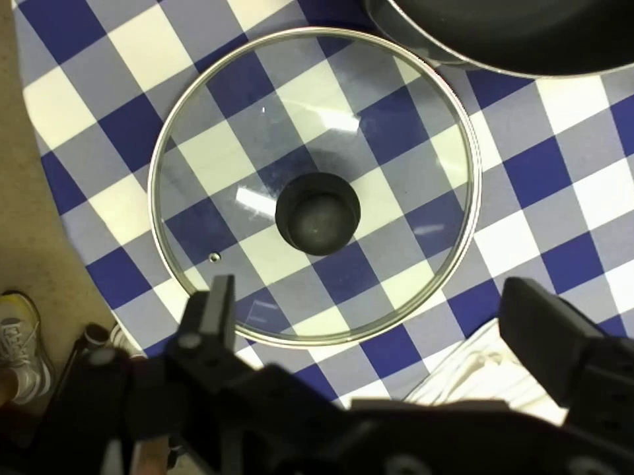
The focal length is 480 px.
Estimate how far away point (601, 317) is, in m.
0.403
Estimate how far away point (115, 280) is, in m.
0.386
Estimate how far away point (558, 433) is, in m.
0.080
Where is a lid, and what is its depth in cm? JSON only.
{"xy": [316, 173], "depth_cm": 32.8}
